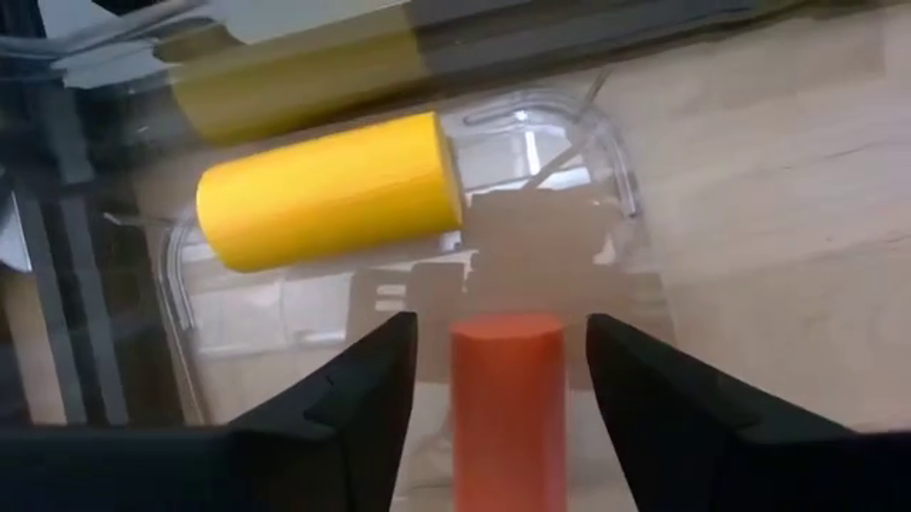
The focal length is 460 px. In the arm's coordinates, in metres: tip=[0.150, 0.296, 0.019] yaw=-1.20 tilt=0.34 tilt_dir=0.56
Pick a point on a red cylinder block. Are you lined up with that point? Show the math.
Red cylinder block: pixel (508, 414)
Where the gripper would land: (501, 341)
Error right in the picture ≈ 0.001 m
Error up in the picture ≈ -0.014 m
Picture right, in the arm's axes = (cos(yaw), sin(yaw)) = (cos(-1.20), sin(-1.20)) = (0.362, -0.932)
Picture up, in the arm's axes = (-sin(yaw), cos(yaw)) = (0.932, 0.362)
Move = error right × picture right + error up × picture up = 0.001 × (0.362, -0.932) + (-0.014) × (0.932, 0.362) = (-0.013, -0.006) m
New position = tip + move = (0.150, 0.296) + (-0.013, -0.006) = (0.137, 0.290) m
Distance to move = √((-0.013)² + (-0.006)²) = 0.014 m
Lined up (within 0.02 m)? 0.014 < 0.02, so yes
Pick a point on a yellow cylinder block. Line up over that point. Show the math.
Yellow cylinder block: pixel (329, 192)
Where the gripper would land: (501, 341)
Error right in the picture ≈ -0.035 m
Error up in the picture ≈ 0.034 m
Picture right, in the arm's axes = (cos(yaw), sin(yaw)) = (cos(-1.20), sin(-1.20)) = (0.362, -0.932)
Picture up, in the arm's axes = (-sin(yaw), cos(yaw)) = (0.932, 0.362)
Move = error right × picture right + error up × picture up = -0.035 × (0.362, -0.932) + 0.034 × (0.932, 0.362) = (0.019, 0.045) m
New position = tip + move = (0.150, 0.296) + (0.019, 0.045) = (0.169, 0.341) m
Distance to move = √(0.019² + 0.045²) = 0.049 m
Lined up already (within 0.02 m)? 0.049 ≥ 0.02, so no
